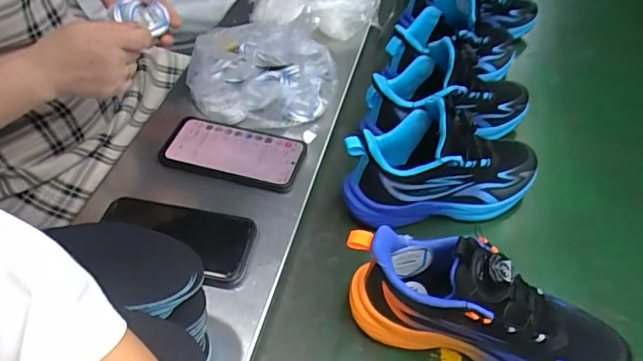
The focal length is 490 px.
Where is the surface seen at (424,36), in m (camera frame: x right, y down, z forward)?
(0.153, -0.214, 0.725)

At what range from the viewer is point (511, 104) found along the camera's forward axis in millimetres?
653

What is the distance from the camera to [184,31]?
38.84 inches

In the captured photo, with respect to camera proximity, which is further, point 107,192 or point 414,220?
point 107,192

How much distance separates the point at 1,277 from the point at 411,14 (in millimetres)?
733

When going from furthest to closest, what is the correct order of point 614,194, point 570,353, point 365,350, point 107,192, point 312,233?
point 107,192
point 614,194
point 312,233
point 365,350
point 570,353

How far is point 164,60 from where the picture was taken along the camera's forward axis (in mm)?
850

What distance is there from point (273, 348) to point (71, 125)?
0.393 metres

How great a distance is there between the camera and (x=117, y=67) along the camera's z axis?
0.514 m

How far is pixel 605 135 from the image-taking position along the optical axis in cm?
69.8

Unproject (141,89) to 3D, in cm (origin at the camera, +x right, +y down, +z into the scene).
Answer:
(-27.5, -13.9, 74.7)

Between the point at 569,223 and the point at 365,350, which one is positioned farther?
the point at 569,223

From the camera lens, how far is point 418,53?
64.2 cm

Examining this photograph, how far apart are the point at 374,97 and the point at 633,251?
34.6 centimetres

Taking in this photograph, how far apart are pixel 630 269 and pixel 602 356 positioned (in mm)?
169

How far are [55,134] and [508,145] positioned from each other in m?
0.568

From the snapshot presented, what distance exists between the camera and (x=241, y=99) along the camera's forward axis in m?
0.664

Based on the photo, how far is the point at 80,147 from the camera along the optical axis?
0.637 metres

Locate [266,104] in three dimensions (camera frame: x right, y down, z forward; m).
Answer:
(-0.072, -0.100, 0.643)

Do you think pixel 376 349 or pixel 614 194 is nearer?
pixel 376 349

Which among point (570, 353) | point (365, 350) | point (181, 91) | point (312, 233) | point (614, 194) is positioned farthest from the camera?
point (181, 91)

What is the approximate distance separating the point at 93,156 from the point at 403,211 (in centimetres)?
42.0

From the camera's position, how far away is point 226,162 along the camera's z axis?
587 mm
